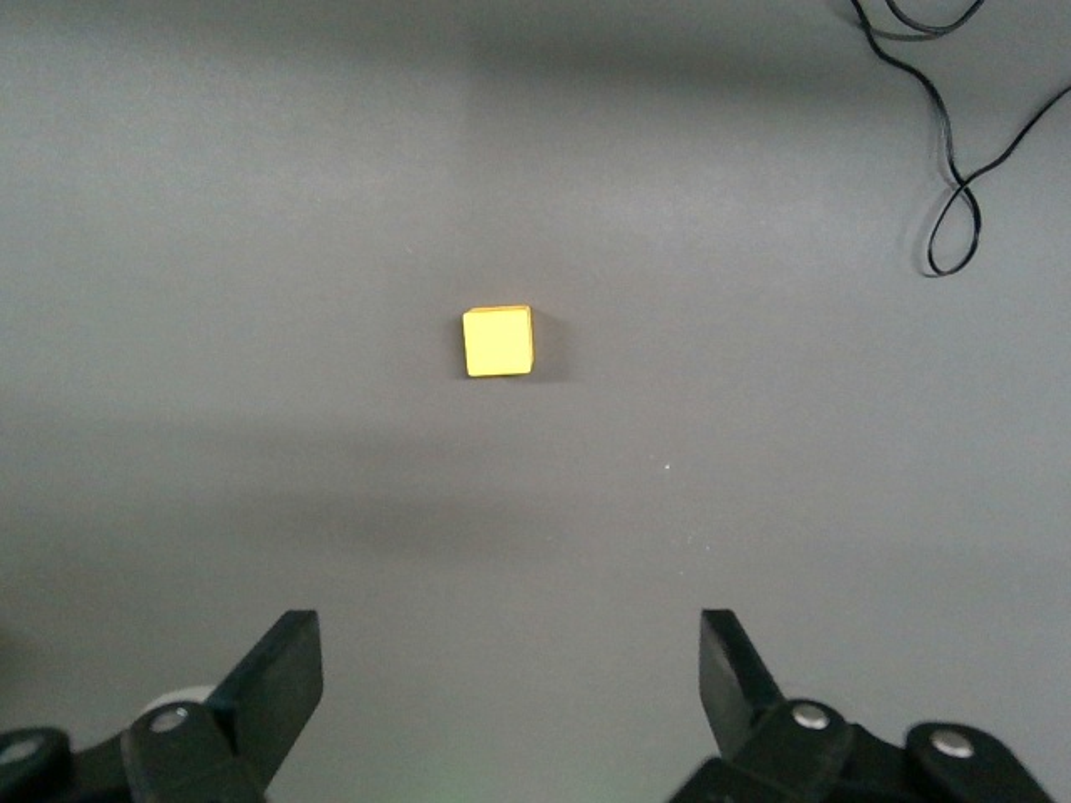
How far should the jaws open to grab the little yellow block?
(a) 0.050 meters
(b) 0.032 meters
(a) 0.050 meters
